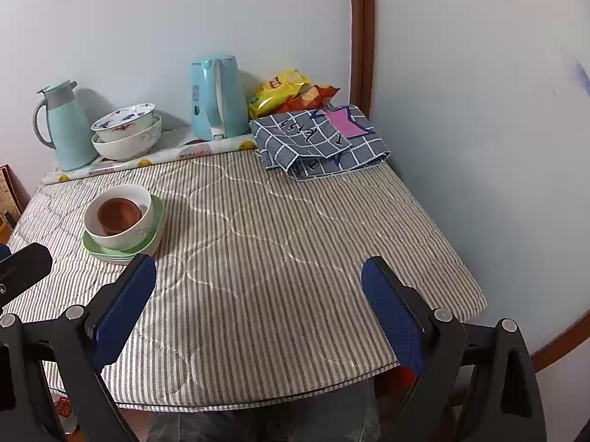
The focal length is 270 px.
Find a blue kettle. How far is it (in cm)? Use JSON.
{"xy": [218, 115], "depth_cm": 56.2}
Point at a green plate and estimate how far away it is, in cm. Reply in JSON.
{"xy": [148, 245], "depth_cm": 36.3}
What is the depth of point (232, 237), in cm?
41.6
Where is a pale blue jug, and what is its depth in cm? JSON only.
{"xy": [71, 135], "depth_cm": 56.7}
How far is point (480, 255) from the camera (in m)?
0.397
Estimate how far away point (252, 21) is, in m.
0.625
